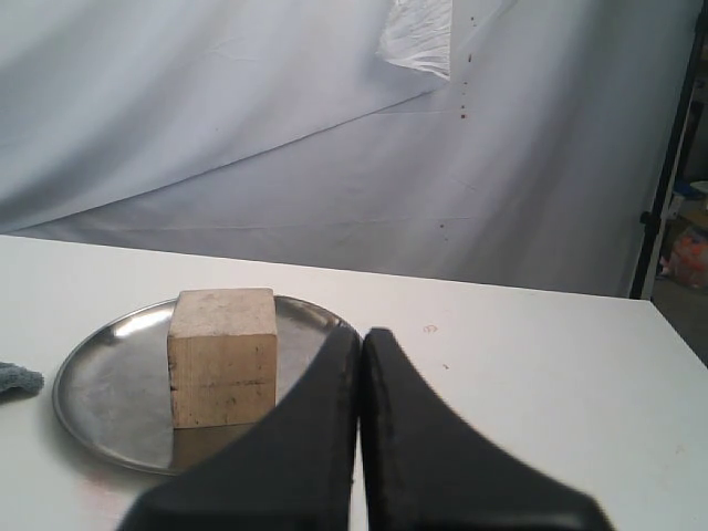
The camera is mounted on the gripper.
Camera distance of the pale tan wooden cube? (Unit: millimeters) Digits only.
400
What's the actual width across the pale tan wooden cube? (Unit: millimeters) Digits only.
77
